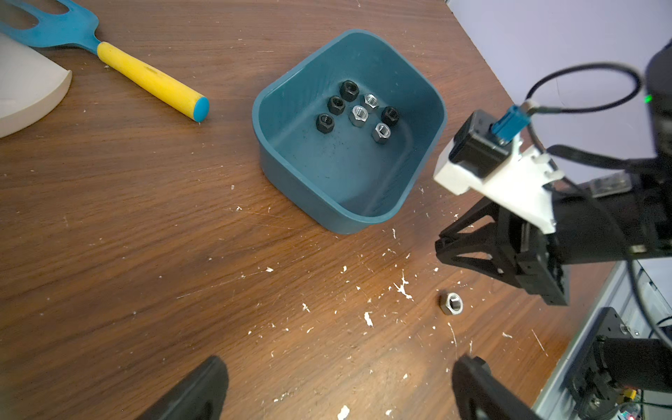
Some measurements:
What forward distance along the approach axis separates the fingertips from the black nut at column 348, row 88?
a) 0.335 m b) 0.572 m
a) 0.335 m

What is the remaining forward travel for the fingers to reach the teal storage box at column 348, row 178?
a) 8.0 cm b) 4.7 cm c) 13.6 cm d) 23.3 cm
d) 23.3 cm

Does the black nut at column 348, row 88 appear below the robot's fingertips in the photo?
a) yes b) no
b) no

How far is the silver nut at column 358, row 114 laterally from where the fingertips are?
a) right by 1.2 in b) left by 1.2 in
a) right by 1.2 in

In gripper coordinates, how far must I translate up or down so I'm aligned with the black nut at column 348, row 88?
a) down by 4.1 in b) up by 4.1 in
b) up by 4.1 in

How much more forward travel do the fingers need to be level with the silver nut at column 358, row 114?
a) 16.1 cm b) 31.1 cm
b) 31.1 cm

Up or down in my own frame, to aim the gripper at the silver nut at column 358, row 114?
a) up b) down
a) up

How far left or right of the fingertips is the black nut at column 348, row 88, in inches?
Right by 0.7 in.

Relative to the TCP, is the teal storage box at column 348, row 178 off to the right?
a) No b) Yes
b) Yes

